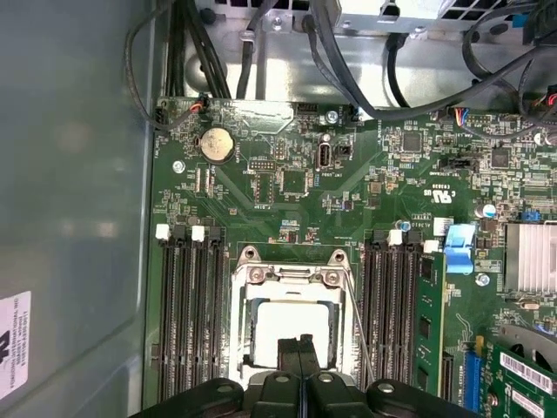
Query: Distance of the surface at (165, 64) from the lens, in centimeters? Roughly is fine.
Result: 23 cm from the camera.
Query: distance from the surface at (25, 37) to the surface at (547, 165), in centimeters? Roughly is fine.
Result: I'd say 28 cm.
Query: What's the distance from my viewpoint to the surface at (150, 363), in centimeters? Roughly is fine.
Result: 21 cm.
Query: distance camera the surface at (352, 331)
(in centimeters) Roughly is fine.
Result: Estimated at 21 cm.
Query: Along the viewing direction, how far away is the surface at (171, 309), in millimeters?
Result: It's roughly 211 mm from the lens.
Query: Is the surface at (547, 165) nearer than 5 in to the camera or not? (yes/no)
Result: no
